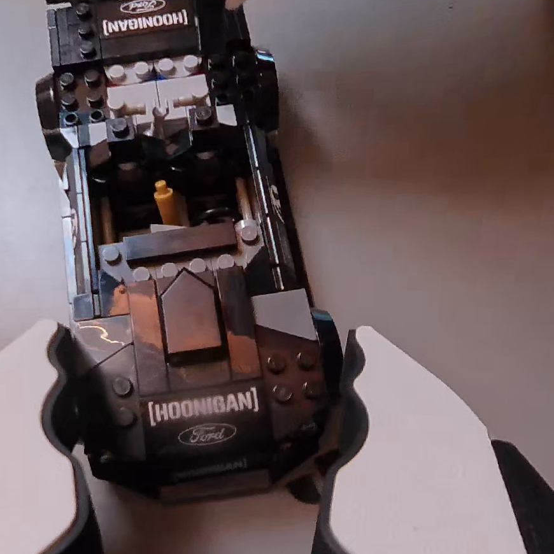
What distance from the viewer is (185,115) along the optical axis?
16.6cm

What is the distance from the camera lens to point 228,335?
13.2cm

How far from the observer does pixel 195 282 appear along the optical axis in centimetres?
13.2

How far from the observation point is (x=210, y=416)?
0.403ft

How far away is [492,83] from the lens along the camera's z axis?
0.724ft

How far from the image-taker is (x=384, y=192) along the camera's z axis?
195 mm
